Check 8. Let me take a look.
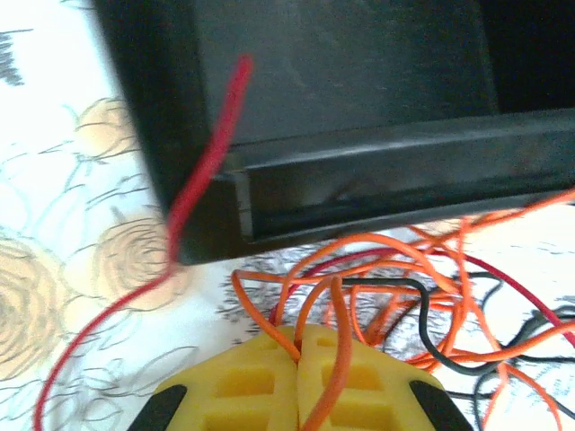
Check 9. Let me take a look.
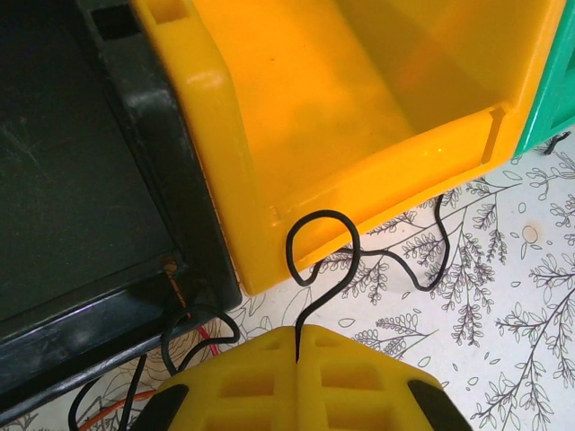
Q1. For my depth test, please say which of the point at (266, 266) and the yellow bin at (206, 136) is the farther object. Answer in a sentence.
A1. Between the yellow bin at (206, 136) and the point at (266, 266), the one that lies farther from the camera is the point at (266, 266).

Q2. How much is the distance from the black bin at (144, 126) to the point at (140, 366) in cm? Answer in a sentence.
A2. The segment joining the black bin at (144, 126) and the point at (140, 366) has a length of 8.9 centimetres.

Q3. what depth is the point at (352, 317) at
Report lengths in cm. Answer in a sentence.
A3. The point at (352, 317) sits 14.0 centimetres from the camera.

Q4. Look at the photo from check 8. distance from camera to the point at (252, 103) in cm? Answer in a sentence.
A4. As far as I can tell, the point at (252, 103) is 10.7 centimetres from the camera.

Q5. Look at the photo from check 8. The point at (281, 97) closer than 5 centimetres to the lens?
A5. No.

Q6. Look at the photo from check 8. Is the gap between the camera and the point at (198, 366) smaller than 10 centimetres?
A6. Yes.

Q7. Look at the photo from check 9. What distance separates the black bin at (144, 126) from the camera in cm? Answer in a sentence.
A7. The depth of the black bin at (144, 126) is 6.2 centimetres.

